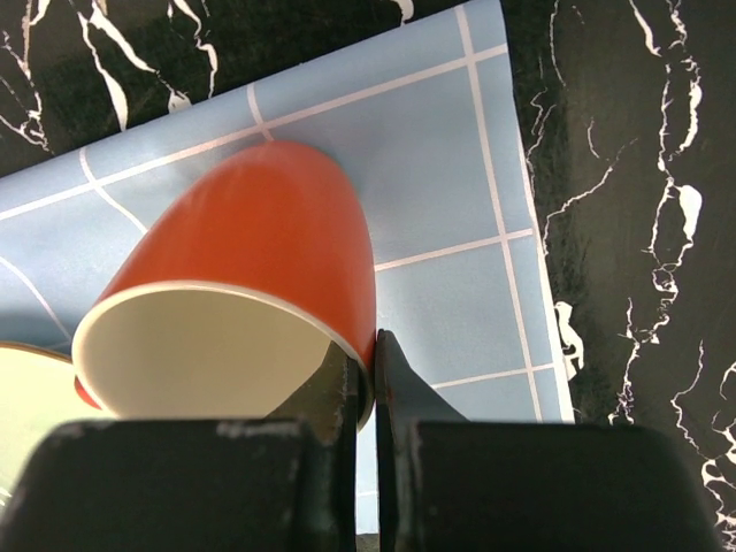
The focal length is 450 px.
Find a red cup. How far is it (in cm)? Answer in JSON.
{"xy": [225, 307], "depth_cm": 16.6}
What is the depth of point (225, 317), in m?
0.165
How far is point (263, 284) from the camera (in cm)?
10.3
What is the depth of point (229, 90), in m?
0.187
